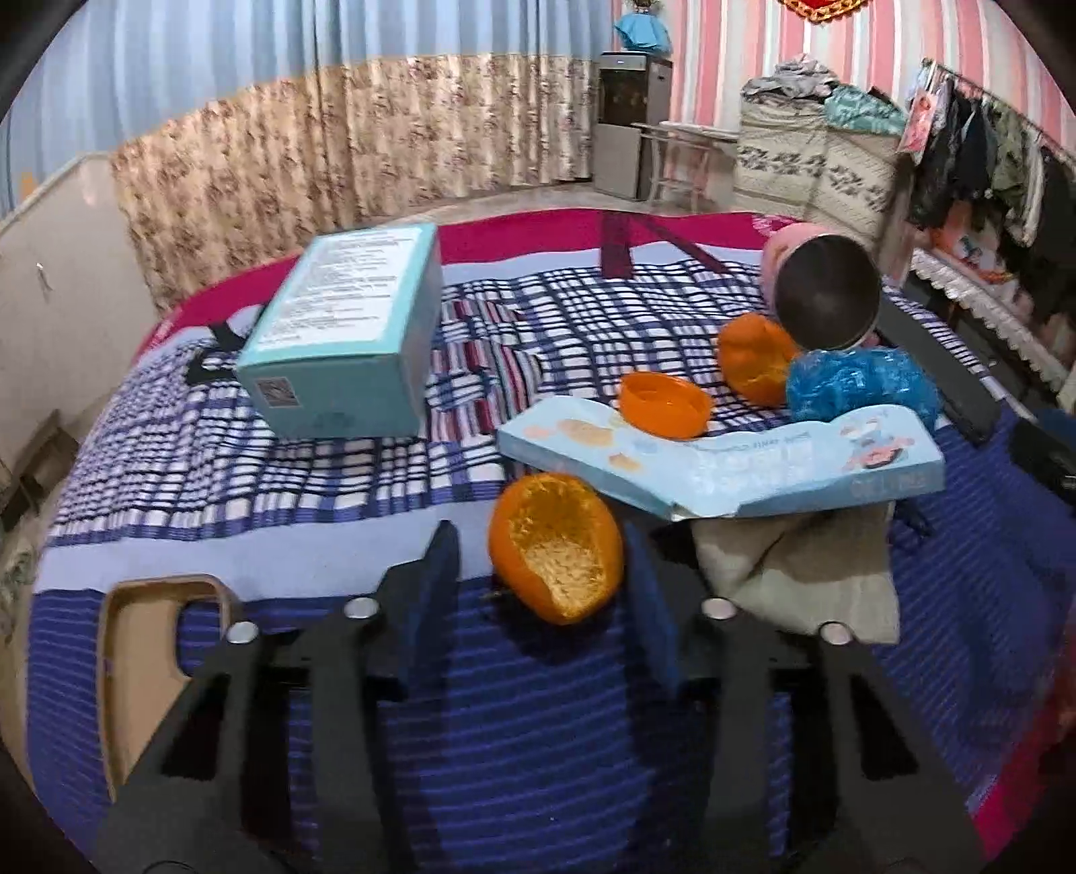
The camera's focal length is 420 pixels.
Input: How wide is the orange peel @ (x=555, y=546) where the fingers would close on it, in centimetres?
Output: 4.2 centimetres
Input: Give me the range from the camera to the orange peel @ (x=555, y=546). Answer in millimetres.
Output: 108 millimetres
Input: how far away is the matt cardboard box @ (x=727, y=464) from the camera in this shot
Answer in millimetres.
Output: 129 millimetres
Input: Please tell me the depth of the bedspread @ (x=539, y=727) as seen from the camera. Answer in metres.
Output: 0.089 metres
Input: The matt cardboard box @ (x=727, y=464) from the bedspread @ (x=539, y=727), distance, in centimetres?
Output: 10.0 centimetres
